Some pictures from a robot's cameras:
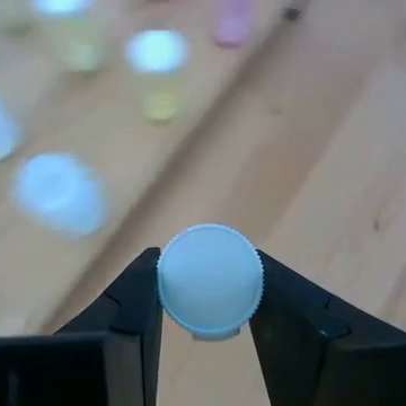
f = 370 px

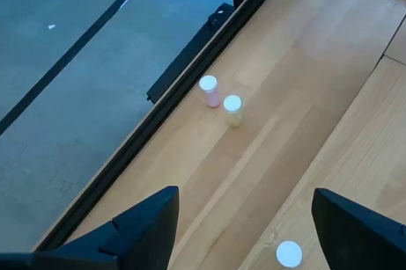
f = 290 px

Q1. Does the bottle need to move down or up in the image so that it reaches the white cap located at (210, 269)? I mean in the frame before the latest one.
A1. down

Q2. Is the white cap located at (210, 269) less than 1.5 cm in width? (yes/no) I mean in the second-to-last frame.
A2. no

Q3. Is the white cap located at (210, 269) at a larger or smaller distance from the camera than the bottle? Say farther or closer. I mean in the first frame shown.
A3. closer

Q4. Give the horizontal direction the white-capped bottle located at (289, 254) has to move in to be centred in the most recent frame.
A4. left

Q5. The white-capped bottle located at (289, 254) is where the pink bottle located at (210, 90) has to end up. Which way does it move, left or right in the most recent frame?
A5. right

